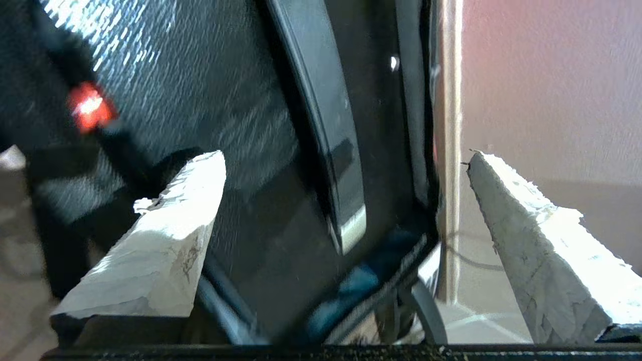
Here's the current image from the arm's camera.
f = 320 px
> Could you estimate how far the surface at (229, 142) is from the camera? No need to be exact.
I'd estimate 14 centimeters.
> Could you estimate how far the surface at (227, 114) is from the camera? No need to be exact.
I'd estimate 14 centimeters.
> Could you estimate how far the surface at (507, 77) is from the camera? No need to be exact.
I'd estimate 39 centimeters.
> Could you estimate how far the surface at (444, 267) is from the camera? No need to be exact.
I'd estimate 67 centimeters.
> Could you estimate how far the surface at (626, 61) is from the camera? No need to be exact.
I'd estimate 31 centimeters.
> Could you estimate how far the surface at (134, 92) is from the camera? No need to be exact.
I'd estimate 11 centimeters.
